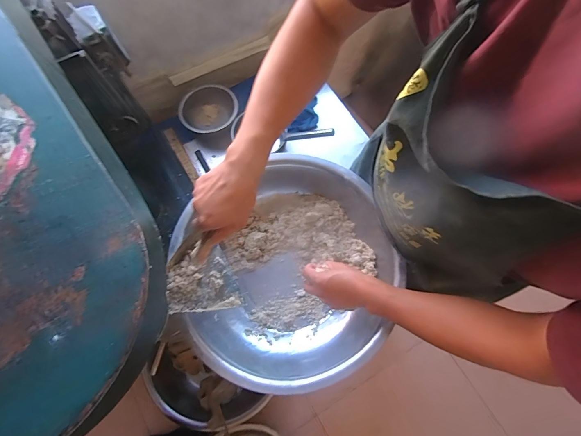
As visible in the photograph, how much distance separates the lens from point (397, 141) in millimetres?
348

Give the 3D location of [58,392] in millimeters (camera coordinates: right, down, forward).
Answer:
(-179, 135, 244)

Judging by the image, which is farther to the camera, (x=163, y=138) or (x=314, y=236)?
(x=163, y=138)

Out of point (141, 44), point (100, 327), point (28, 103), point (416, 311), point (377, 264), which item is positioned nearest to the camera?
point (100, 327)

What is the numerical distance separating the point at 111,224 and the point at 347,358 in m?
0.458

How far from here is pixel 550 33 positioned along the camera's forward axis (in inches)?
7.78

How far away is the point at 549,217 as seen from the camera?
23.6 centimetres

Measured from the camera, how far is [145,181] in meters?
0.943

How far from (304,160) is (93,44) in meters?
0.462

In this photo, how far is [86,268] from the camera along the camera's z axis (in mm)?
279

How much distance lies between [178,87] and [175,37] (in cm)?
16.1

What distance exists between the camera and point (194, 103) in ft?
3.342

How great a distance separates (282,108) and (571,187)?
0.313 meters

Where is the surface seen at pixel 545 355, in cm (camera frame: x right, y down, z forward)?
(27.0, 14.5, 33.3)

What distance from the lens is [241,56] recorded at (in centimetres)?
105.2

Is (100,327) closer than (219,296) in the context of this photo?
Yes

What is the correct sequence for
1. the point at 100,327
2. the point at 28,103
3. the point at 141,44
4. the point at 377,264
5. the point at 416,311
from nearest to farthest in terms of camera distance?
the point at 100,327 < the point at 28,103 < the point at 416,311 < the point at 377,264 < the point at 141,44

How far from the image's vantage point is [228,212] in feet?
1.384

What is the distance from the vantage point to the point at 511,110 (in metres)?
0.233

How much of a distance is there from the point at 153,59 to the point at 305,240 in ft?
2.269

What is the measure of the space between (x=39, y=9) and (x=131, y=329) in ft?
1.865

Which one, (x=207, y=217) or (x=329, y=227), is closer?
(x=207, y=217)

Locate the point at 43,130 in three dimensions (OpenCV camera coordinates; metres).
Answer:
(-0.249, -0.088, 0.318)
